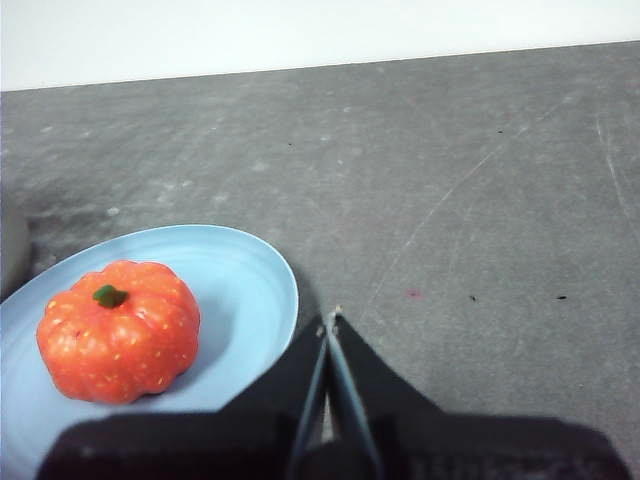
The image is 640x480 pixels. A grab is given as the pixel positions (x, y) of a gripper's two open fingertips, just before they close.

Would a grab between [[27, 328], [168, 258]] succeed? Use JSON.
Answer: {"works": false, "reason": "slips"}

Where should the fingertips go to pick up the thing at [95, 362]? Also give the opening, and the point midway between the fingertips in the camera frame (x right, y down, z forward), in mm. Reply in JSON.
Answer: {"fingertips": [[38, 377], [199, 289]], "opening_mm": 90, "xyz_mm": [-112, 51, 250]}

